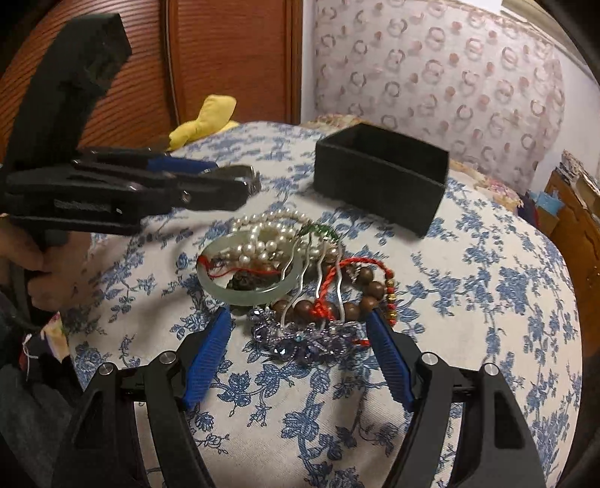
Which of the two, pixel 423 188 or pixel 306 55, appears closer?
pixel 423 188

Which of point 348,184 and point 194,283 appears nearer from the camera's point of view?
point 194,283

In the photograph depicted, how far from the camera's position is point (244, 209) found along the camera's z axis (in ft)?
0.729

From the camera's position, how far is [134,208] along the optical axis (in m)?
0.068

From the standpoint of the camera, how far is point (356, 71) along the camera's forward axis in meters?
1.535

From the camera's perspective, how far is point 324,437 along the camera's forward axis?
9.3cm

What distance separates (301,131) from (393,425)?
0.449 m

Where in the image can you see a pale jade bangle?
[244,295]

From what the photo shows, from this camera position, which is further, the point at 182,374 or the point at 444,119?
the point at 444,119

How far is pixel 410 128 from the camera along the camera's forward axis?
163.5 cm

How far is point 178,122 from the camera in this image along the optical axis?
703 mm

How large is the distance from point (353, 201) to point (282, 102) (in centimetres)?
121.7

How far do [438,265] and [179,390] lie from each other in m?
0.201

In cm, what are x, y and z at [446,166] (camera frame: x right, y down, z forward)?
(16.5, -9.6, 20.6)

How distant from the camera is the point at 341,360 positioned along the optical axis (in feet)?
0.408

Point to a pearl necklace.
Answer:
(263, 235)

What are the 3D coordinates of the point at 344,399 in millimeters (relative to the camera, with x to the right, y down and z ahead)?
(25, 81, 108)

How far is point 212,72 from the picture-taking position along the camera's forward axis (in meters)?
0.680

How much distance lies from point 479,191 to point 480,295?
1046 millimetres

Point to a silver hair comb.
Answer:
(319, 278)
